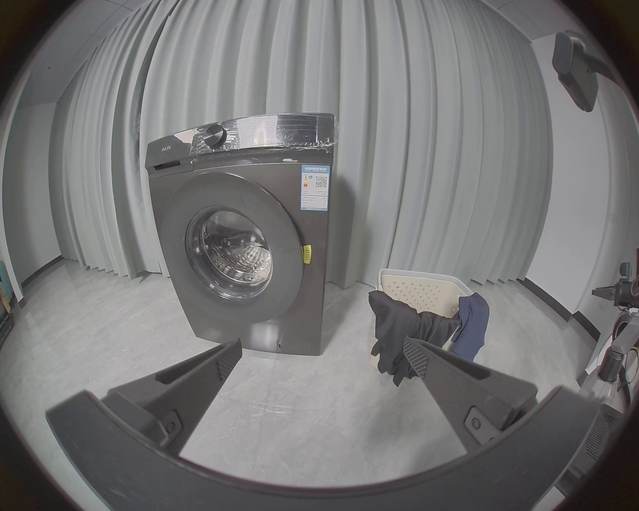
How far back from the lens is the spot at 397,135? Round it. 0.77 meters
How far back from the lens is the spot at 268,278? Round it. 0.50 meters
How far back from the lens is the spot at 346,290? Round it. 1.14 meters
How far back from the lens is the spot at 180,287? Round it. 0.55 meters
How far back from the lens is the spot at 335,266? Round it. 1.12 meters
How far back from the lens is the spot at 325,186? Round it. 0.40 meters
